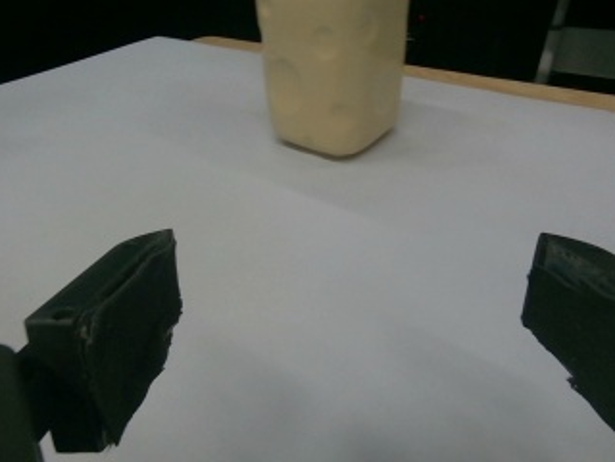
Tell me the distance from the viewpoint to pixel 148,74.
49.6 centimetres

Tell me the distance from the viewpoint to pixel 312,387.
16.7 centimetres

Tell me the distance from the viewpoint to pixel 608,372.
7.2 centimetres

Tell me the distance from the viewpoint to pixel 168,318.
8.6 centimetres

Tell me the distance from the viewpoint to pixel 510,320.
18.6 centimetres

